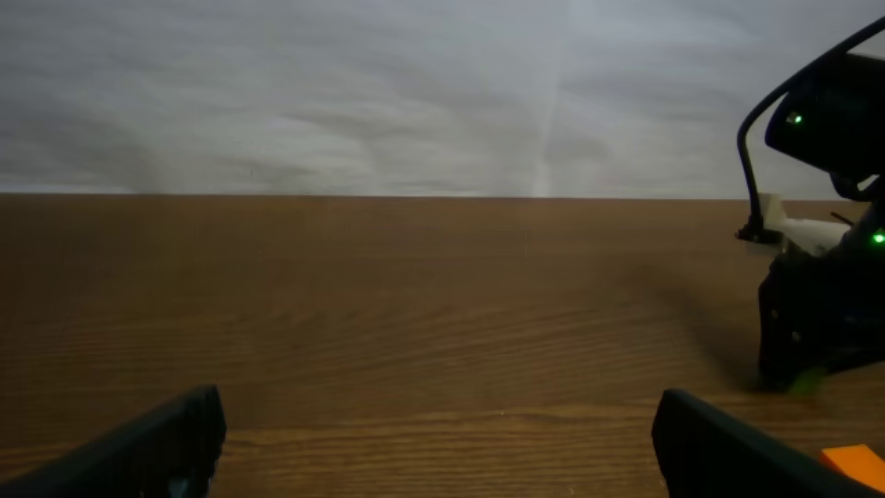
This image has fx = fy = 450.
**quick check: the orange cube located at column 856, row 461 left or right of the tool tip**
right

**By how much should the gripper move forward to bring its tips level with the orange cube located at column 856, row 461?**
7.7 centimeters

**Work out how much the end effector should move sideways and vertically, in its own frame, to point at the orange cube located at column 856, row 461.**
right: 19.4 centimeters, then down: 10.5 centimeters

